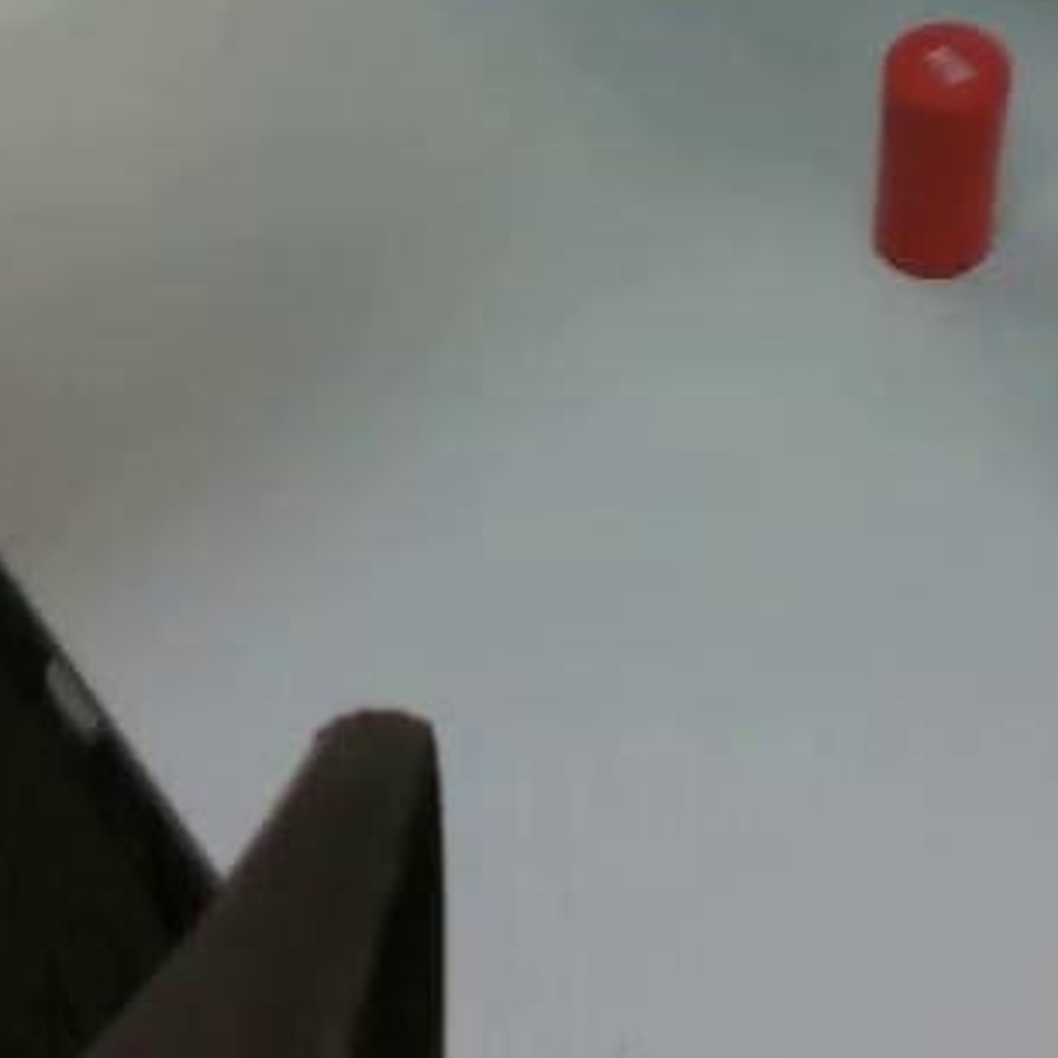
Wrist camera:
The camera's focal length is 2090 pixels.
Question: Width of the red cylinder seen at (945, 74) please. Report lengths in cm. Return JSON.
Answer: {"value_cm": 2.6}

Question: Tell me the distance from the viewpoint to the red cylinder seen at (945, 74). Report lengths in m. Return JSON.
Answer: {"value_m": 0.466}

